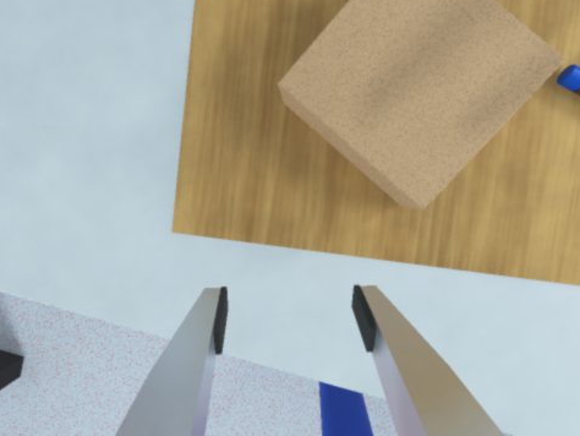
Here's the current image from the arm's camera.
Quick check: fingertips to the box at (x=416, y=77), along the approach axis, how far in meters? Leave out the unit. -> 0.097
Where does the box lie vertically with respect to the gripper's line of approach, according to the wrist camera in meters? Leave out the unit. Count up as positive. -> 0.081
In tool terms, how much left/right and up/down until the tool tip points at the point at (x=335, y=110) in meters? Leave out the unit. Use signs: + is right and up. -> 0.033, 0.062
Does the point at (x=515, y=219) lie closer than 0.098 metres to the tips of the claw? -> No.
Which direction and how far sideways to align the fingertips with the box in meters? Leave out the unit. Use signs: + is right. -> 0.079
